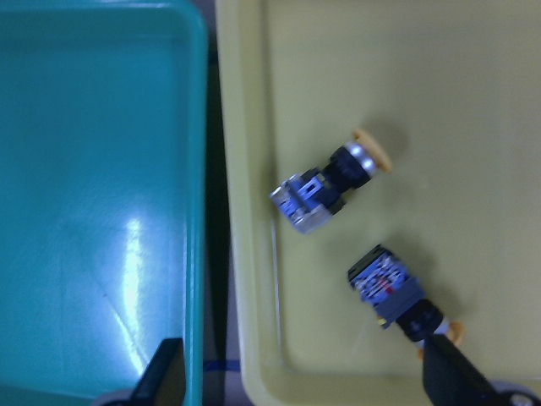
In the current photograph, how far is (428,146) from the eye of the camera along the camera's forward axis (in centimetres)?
26.7

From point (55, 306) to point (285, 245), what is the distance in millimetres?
199

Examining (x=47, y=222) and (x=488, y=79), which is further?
(x=47, y=222)

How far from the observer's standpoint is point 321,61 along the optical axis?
10.66 inches

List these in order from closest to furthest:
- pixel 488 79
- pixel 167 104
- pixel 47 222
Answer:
pixel 488 79 < pixel 167 104 < pixel 47 222

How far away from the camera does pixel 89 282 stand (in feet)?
1.030

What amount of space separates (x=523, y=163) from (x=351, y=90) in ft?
0.408

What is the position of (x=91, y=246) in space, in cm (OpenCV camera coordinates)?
(-14.6, 3.7, 31.1)

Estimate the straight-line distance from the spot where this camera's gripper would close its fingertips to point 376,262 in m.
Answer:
0.110

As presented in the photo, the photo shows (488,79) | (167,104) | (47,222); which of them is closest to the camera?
(488,79)

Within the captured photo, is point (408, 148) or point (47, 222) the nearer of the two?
point (408, 148)

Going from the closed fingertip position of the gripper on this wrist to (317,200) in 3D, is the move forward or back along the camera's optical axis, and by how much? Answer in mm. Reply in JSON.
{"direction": "forward", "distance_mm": 84}

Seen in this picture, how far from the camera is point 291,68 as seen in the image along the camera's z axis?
0.274 metres

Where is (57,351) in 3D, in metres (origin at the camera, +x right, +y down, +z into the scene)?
(-0.182, 0.126, 0.325)

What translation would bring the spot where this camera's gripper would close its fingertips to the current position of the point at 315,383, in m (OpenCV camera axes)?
(0.019, 0.075, 0.129)

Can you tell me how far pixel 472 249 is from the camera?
0.883 feet

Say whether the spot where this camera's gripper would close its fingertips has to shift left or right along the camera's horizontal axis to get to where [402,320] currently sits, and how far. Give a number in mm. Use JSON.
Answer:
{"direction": "right", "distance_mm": 73}

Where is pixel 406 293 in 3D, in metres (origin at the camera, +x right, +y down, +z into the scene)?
(0.083, 0.059, 0.249)

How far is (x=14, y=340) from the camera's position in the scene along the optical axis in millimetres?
330

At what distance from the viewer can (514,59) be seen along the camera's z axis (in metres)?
0.253

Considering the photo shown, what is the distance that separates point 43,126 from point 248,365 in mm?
241

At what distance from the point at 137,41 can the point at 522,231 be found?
11.99 inches

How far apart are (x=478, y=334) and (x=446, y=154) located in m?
0.129

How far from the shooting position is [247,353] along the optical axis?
0.272m

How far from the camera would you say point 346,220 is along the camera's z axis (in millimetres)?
280

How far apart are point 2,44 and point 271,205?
24.9 cm
